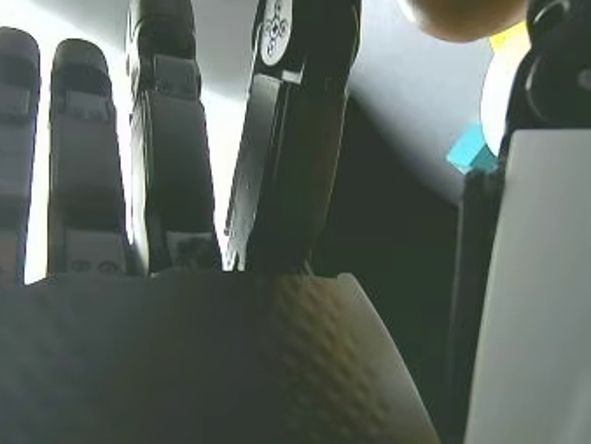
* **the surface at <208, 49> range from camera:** 43.0 cm
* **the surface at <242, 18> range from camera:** 43.7 cm
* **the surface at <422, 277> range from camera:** 75.3 cm
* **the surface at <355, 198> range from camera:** 72.4 cm
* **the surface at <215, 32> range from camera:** 42.7 cm
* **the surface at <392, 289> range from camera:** 75.2 cm
